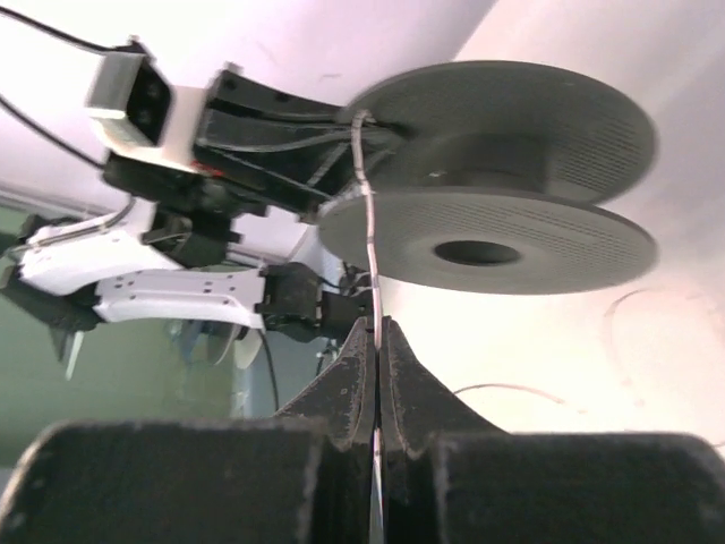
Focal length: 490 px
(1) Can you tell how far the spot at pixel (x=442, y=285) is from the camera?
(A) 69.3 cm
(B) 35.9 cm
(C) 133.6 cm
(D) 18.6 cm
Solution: B
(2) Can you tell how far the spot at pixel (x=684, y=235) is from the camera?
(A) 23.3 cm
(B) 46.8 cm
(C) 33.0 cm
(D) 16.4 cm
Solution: C
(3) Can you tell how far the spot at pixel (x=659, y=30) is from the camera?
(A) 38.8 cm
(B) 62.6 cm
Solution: A
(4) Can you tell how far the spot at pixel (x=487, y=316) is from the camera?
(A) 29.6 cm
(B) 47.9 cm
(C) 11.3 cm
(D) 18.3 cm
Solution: B
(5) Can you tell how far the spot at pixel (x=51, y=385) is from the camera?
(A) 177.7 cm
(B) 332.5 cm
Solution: A
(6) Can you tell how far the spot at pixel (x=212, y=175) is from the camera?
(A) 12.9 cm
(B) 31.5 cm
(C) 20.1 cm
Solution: B
